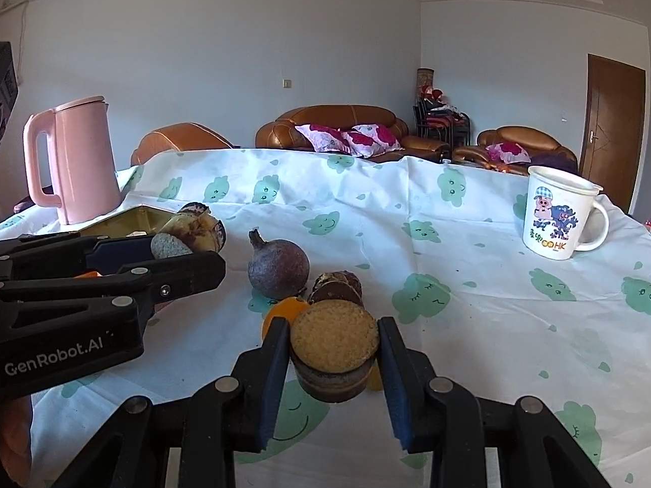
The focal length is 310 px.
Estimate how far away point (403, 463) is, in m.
0.120
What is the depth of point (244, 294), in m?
0.252
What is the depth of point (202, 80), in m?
2.209
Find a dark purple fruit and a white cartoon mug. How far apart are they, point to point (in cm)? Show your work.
Dark purple fruit: at (280, 266), depth ≈ 22.4 cm
White cartoon mug: at (562, 202), depth ≈ 27.2 cm
Difference in the image plane ≈ 30.3 cm
Depth difference = 27.2 - 22.4 = 4.8 cm
Total distance = √(difference in the image plane² + depth difference²) = √(30.3² + 4.8²) = 30.7 cm
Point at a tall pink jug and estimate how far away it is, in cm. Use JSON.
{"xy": [74, 202], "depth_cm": 39.4}
